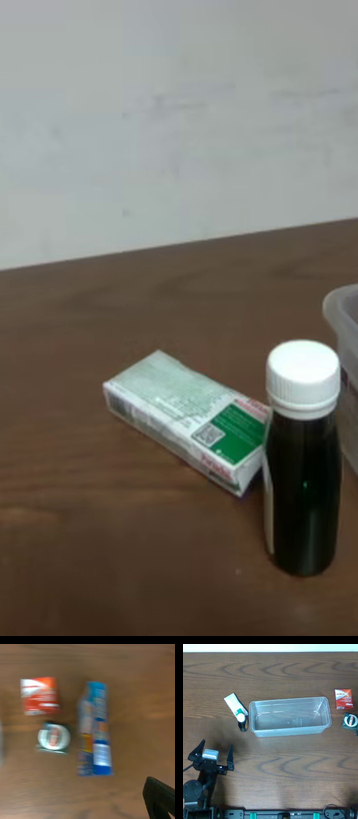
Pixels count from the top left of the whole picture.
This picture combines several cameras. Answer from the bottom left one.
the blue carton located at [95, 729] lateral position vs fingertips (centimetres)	5 right
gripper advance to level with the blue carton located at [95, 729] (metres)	0.17
